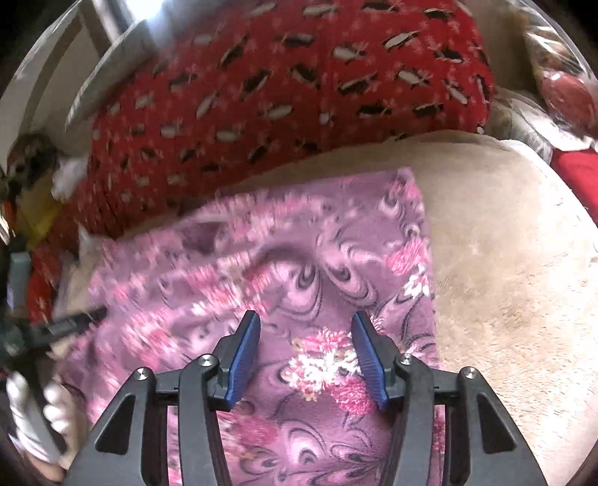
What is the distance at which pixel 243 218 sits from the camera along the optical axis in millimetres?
206

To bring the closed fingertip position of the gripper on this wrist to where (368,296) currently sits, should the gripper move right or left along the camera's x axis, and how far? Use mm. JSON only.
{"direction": "right", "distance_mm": 35}

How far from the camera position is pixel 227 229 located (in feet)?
0.670

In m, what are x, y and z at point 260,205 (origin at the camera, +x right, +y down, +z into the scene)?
(-0.040, -0.047, 0.210)

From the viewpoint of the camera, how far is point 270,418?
96 mm

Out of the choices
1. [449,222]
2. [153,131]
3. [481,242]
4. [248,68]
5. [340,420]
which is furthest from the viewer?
[153,131]

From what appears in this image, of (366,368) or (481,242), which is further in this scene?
(481,242)

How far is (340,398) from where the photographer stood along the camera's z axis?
0.093 meters

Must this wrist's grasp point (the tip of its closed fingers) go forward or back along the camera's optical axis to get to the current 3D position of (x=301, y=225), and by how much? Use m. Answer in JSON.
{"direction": "forward", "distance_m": 0.041}

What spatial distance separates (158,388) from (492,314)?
0.564 feet

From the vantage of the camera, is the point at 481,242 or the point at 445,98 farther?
the point at 445,98

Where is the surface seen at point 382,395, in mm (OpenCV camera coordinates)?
(27, 48, 65)

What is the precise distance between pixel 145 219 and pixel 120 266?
0.234 meters

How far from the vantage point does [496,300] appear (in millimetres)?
103

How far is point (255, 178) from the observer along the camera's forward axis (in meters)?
0.296

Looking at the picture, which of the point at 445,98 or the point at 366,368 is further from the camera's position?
the point at 445,98

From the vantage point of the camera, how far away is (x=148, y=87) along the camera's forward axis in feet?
0.747

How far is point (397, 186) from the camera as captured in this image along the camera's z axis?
0.166 m

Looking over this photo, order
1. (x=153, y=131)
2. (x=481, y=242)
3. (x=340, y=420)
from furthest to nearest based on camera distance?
(x=153, y=131), (x=481, y=242), (x=340, y=420)

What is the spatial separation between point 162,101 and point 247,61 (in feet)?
0.496

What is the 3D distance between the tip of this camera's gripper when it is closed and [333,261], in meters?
0.038

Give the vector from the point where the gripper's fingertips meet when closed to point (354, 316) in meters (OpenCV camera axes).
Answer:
(0.024, -0.006, -0.021)

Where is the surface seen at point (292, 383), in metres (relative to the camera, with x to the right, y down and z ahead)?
(-0.005, 0.065, 0.104)

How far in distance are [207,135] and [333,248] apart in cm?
29.8

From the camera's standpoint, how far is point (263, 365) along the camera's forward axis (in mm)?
113

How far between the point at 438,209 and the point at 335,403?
160mm

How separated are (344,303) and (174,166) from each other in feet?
1.268
